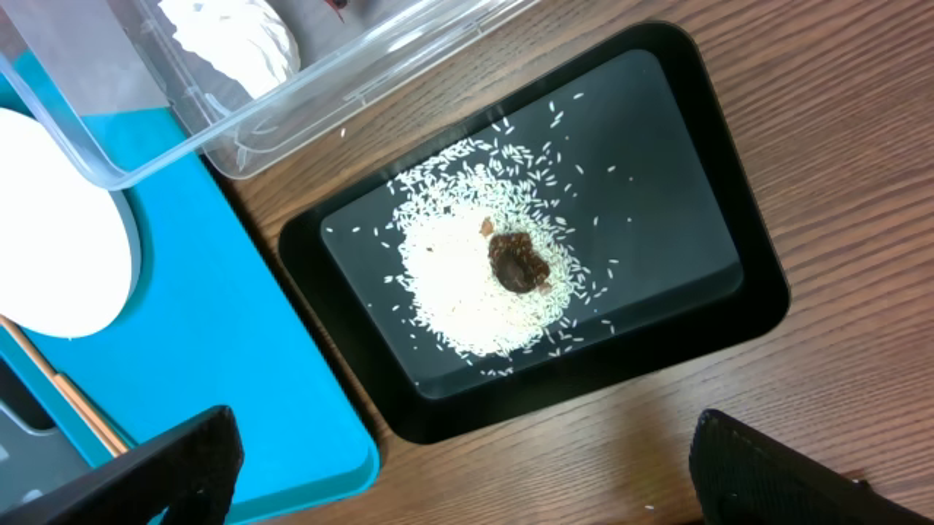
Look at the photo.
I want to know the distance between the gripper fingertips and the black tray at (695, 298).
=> Around 263 millimetres.
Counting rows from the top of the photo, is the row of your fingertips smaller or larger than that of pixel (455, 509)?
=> Smaller.
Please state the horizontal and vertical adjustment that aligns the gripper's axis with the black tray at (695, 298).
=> Right 151 millimetres, then down 80 millimetres.
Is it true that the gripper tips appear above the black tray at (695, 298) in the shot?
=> No.
